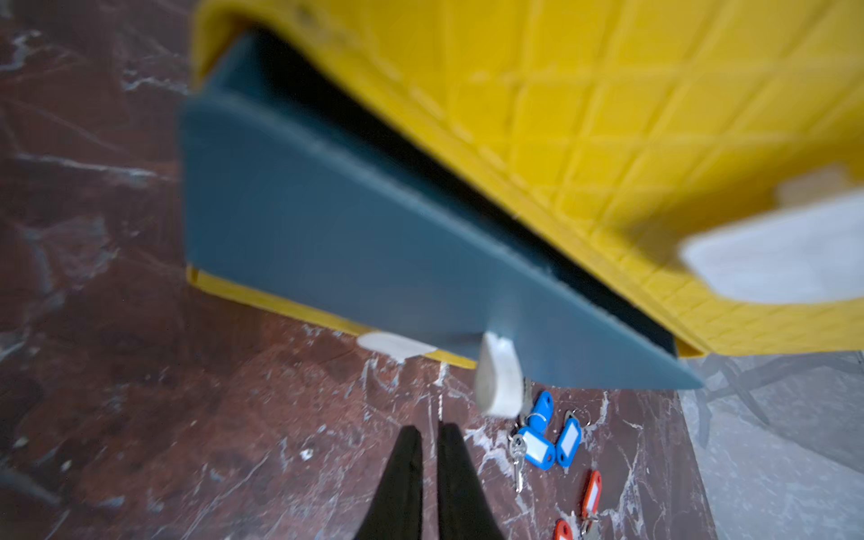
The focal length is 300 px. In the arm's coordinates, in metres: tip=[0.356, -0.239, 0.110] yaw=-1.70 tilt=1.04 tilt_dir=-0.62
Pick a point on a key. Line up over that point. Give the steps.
Key: pixel (517, 443)
Going straight down, the gripper lands at: (319, 424)
Gap right in the picture ≈ 0.169 m
Gap up in the picture ≈ -0.020 m
Picture right, in the arm's axes = (cos(yaw), sin(yaw)) = (cos(-1.70), sin(-1.70)) = (-0.129, -0.992)
Picture up, in the arm's axes = (-sin(yaw), cos(yaw)) = (0.992, -0.129)
Move = gap right × picture right + gap up × picture up = 0.169 × (-0.129, -0.992) + (-0.020) × (0.992, -0.129) = (-0.042, -0.165) m
Goal = tip + move = (0.356, -0.239) + (-0.042, -0.165) = (0.314, -0.404) m
Length of the move = √((-0.042)² + (-0.165)²) = 0.170 m
Lined up to begin with (within 0.02 m)? 0.170 ≥ 0.02, so no
